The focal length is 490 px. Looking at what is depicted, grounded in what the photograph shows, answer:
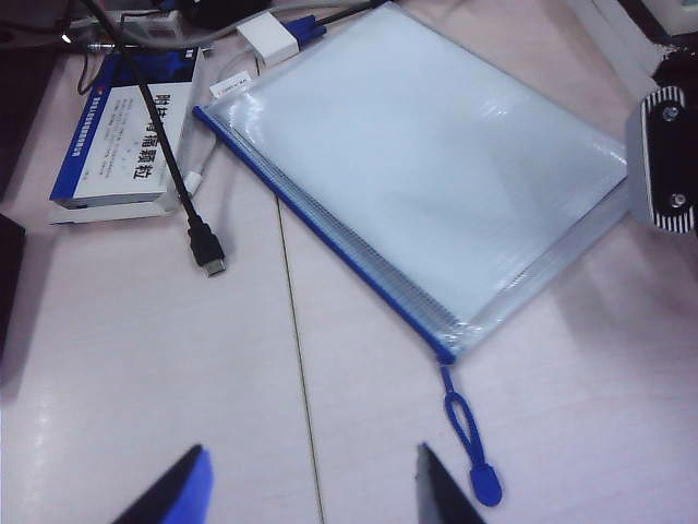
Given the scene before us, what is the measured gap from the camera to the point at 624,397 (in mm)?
299

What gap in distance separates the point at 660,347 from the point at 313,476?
0.229m

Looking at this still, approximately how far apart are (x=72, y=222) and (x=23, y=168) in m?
0.106

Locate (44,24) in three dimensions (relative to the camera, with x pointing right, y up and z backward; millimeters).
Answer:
(-324, 246, -510)

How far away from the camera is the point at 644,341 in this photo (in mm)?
316

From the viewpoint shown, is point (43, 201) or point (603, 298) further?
point (43, 201)

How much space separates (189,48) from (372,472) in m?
0.418

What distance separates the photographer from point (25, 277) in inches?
14.89

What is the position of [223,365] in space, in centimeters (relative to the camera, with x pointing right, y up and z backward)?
(-9.0, -6.8, -33.0)

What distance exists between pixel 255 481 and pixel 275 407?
4.3 centimetres

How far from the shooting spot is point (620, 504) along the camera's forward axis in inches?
10.60

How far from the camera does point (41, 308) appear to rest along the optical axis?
1.191 feet

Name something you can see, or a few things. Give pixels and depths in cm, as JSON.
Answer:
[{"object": "zipper", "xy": [328, 234], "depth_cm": 37.0}]

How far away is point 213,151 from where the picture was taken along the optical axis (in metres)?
0.433

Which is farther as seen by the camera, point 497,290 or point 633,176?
point 497,290

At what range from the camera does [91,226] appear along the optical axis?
0.400 metres

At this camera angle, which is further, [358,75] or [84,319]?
[358,75]

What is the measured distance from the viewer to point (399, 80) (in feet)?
1.520
